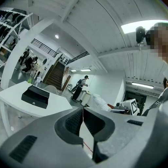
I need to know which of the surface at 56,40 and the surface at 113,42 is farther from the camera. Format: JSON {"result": "surface at 56,40"}
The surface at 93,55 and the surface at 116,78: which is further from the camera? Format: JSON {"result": "surface at 116,78"}
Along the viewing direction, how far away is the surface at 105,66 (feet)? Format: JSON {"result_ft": 8.4}
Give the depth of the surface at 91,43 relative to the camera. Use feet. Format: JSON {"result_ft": 5.5}
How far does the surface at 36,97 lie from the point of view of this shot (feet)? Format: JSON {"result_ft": 1.2}
